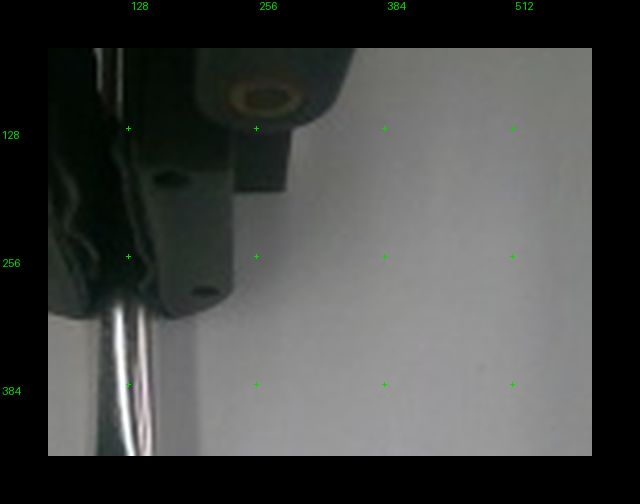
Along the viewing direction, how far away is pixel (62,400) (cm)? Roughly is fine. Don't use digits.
Ten centimetres.

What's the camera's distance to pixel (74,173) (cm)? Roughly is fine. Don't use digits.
Eight centimetres.

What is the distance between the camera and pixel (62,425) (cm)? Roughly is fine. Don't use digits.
Ten centimetres.

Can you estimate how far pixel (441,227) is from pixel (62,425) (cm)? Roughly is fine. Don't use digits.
Five centimetres.

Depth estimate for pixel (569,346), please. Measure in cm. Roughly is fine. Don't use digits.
Eleven centimetres.

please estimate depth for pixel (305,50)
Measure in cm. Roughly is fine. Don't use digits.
Six centimetres.

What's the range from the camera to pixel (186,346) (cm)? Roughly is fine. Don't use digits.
Ten centimetres.

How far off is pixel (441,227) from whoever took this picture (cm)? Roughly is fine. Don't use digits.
Eleven centimetres.

